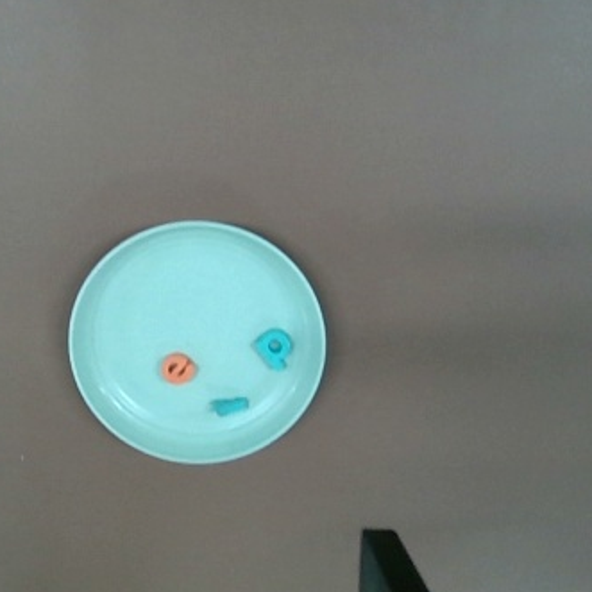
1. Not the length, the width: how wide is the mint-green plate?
0.197 m
